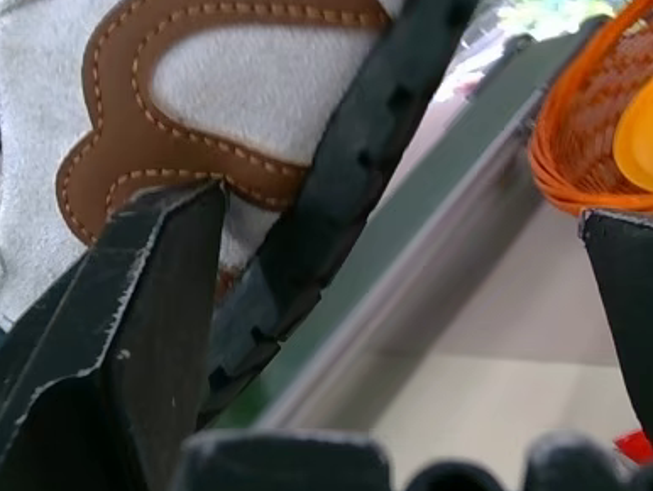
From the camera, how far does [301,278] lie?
0.11m

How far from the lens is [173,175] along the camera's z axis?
11.2 centimetres

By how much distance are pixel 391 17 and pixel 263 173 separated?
0.03 meters

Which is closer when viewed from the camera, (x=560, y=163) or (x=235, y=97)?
(x=235, y=97)

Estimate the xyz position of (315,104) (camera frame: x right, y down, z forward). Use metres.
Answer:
(-0.002, -0.022, 0.104)

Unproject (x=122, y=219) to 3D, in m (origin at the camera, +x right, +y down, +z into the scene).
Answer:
(-0.024, -0.003, 0.080)

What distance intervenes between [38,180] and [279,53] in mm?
54

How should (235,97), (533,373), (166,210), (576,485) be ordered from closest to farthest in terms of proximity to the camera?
(576,485), (166,210), (235,97), (533,373)

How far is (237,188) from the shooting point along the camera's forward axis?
0.11m

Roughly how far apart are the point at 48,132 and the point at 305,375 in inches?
13.29

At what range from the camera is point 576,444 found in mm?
54

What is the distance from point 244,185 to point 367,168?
21 millimetres

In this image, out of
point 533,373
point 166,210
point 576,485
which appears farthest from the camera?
point 533,373

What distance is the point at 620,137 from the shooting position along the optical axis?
1.426ft

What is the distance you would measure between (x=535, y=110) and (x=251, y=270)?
43.4cm

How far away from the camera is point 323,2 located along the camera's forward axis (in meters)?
0.10

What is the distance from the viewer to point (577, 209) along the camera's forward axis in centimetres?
38.6

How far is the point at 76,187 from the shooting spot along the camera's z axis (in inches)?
4.75

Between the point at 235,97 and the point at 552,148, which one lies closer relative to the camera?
the point at 235,97

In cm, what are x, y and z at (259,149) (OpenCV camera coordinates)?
(-1.1, -1.5, 10.7)

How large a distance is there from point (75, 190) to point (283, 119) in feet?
0.14

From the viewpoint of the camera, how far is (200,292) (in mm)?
90
